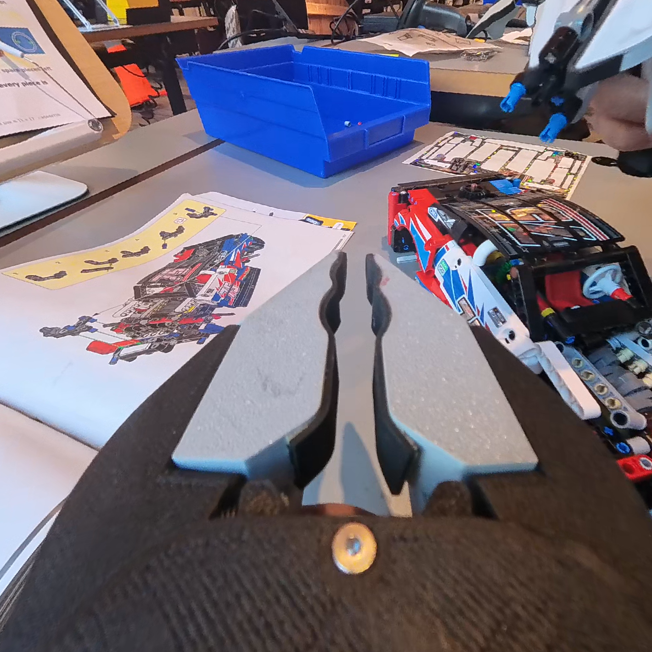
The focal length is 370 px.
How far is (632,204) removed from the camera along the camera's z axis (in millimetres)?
349

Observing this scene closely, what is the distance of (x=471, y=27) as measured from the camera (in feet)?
2.137

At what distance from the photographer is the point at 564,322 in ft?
0.568

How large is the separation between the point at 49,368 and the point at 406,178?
381 millimetres

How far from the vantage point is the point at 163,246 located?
0.334 metres

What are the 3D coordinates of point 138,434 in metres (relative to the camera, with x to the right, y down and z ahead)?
(-0.034, 0.019, 0.074)

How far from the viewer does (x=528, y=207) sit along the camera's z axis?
0.716 feet

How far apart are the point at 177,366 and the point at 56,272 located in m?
0.153

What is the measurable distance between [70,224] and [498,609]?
45.1 cm

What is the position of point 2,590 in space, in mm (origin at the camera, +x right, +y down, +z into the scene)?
(-98, 79, 133)

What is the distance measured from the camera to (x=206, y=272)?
0.986ft

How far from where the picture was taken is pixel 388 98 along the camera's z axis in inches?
20.02

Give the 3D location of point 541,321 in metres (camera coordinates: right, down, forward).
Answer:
(0.109, -0.004, 0.176)

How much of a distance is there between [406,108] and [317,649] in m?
0.581

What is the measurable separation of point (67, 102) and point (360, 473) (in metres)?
0.428

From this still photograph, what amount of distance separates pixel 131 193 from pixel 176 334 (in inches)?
11.51

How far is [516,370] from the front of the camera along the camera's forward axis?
8.0cm

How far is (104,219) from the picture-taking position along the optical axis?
38.4 cm
